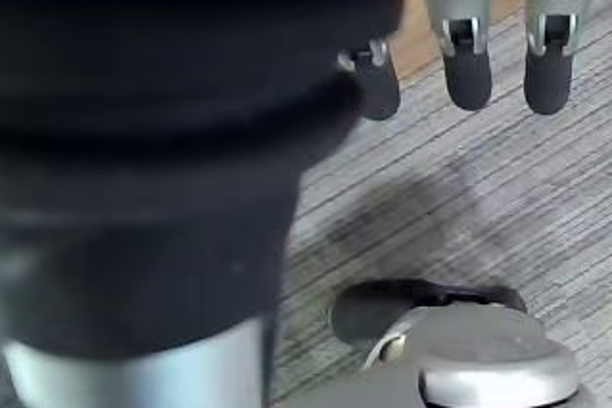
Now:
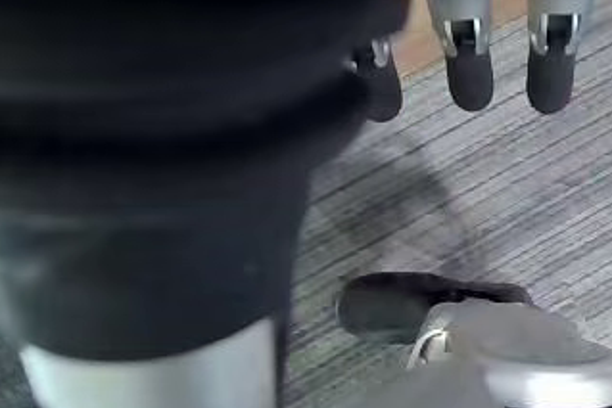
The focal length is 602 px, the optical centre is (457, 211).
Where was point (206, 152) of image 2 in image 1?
on the gripper
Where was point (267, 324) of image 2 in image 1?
on the gripper
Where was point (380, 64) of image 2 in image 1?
on the gripper
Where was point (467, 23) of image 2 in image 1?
on the gripper
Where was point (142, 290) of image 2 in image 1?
on the gripper
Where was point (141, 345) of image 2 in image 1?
on the gripper
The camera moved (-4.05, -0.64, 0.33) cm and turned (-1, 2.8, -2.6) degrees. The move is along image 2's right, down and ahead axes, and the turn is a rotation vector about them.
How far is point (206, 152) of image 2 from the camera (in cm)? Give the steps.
Same point in image 1: it moves with the camera, so can't triangulate
Depth ≈ 5.3 cm
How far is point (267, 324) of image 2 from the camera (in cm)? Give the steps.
Same point in image 1: it moves with the camera, so can't triangulate
Depth ≈ 7.5 cm
